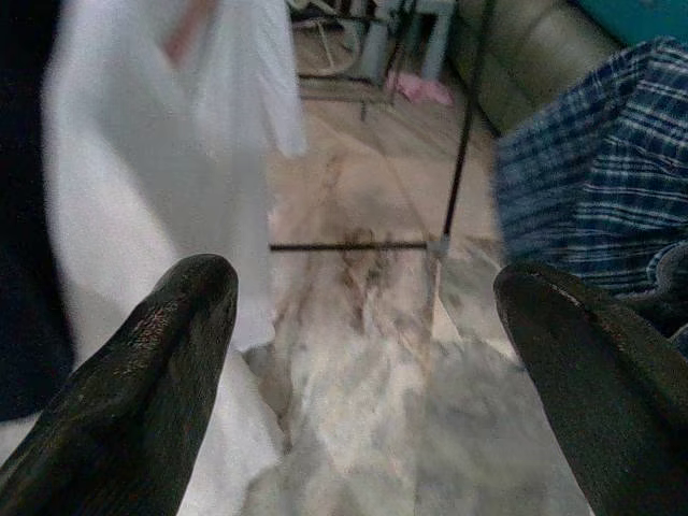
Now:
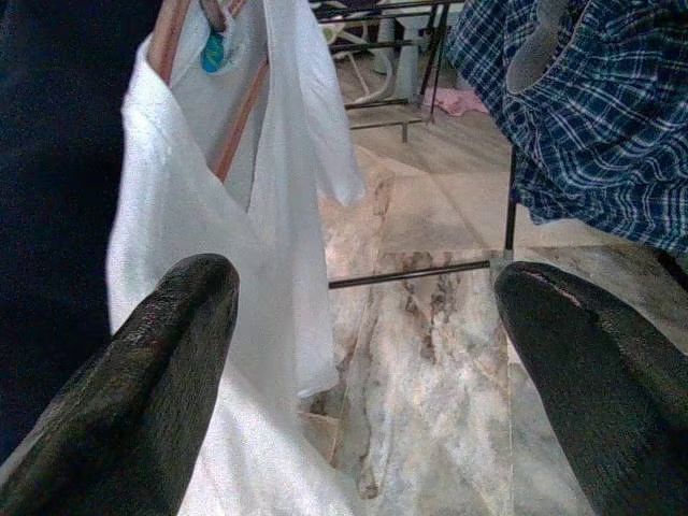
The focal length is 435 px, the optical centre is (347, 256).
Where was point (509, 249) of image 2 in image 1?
[446, 236]
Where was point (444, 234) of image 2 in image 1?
[388, 214]
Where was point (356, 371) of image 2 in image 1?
[285, 334]
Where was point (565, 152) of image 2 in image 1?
moved
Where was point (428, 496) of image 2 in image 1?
[340, 455]
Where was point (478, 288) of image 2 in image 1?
[413, 268]
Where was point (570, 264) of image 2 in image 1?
[498, 256]
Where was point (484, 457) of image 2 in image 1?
[397, 423]
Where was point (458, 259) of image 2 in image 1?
[398, 239]
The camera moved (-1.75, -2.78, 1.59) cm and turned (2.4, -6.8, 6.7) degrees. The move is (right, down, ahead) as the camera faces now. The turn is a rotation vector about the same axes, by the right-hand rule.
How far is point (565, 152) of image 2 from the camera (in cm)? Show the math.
In image 1: it moved, so can't triangulate
Estimated depth ≈ 32.3 cm
